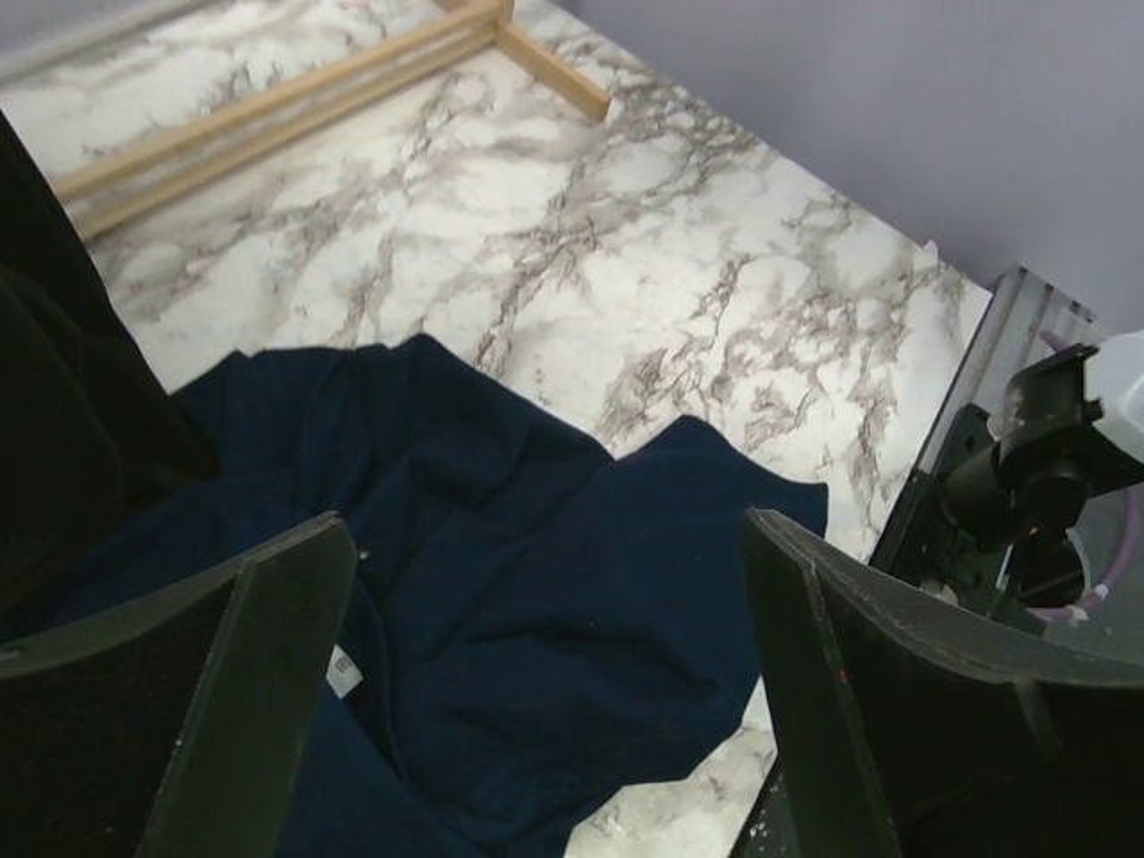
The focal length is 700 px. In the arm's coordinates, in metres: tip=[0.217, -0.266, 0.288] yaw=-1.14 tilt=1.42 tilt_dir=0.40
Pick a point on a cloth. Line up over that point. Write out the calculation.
Cloth: at (546, 633)
Going straight down, the gripper lands at: (460, 706)
Gap right in the picture ≈ 0.039 m
Gap up in the picture ≈ 0.035 m
Picture right, in the arm's axes = (cos(yaw), sin(yaw)) = (cos(-1.14), sin(-1.14)) = (0.418, -0.909)
Picture up, in the arm's axes = (-sin(yaw), cos(yaw)) = (0.909, 0.418)
Move = gap right * picture right + gap up * picture up = 0.039 * (0.418, -0.909) + 0.035 * (0.909, 0.418) = (0.048, -0.021) m
New position = tip + move = (0.217, -0.266) + (0.048, -0.021) = (0.265, -0.287) m
Length of the move = sqrt(0.048^2 + (-0.021)^2) = 0.052 m
Lined up already (within 0.02 m)? 0.052 >= 0.02, so no
